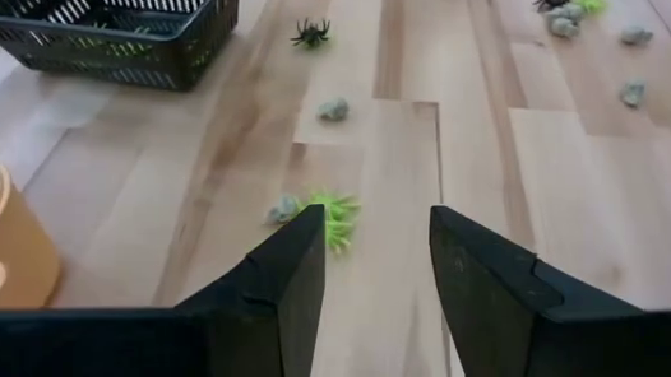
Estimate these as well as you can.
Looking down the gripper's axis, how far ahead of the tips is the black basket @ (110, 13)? ~10.4 inches
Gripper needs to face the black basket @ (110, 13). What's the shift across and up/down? left: 8.0 inches; up: 1.9 inches
